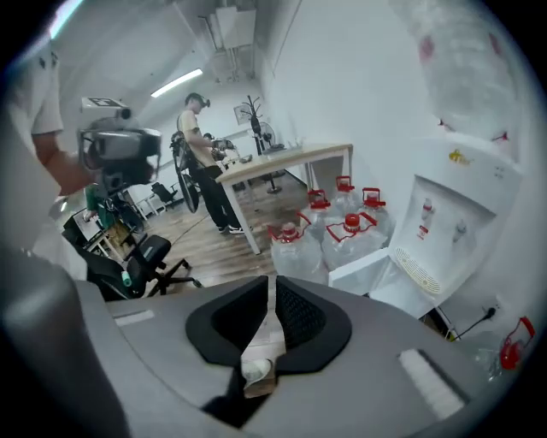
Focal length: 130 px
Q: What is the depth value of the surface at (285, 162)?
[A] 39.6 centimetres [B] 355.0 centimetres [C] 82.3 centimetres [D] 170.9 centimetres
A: C
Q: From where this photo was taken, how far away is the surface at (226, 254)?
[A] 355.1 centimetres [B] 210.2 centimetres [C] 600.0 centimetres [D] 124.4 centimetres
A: D
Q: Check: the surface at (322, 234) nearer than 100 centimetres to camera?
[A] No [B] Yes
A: B
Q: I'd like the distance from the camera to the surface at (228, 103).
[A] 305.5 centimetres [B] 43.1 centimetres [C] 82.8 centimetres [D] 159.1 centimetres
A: A
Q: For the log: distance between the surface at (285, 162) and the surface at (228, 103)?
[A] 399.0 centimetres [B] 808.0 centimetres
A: A
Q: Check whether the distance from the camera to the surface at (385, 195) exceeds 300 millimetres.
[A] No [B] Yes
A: B
